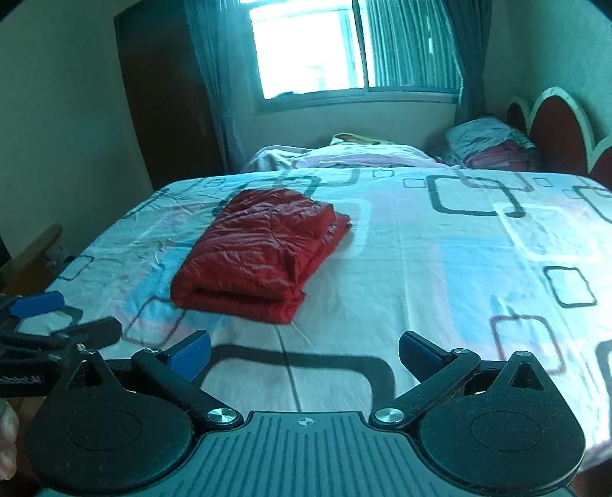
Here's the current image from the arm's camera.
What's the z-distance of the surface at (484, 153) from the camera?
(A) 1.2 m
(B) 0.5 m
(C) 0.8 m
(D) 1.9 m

A

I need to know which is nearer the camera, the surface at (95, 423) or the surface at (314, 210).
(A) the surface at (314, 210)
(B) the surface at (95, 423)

B

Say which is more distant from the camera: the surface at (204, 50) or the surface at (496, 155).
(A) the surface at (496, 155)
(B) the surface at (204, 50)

B

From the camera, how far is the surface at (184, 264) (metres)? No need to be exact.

0.4 m

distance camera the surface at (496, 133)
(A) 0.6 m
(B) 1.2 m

B

